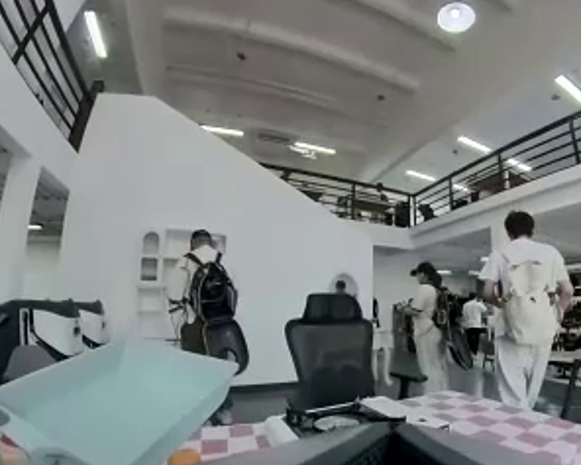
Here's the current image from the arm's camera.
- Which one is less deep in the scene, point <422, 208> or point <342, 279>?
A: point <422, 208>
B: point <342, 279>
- B
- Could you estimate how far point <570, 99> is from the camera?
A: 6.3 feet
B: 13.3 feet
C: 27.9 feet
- B
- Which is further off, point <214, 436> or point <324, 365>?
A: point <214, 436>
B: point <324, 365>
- B
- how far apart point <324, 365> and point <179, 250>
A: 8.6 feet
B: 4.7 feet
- A
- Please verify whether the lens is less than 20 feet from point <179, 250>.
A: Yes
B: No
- A
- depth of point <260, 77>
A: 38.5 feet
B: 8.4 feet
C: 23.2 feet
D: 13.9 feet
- C
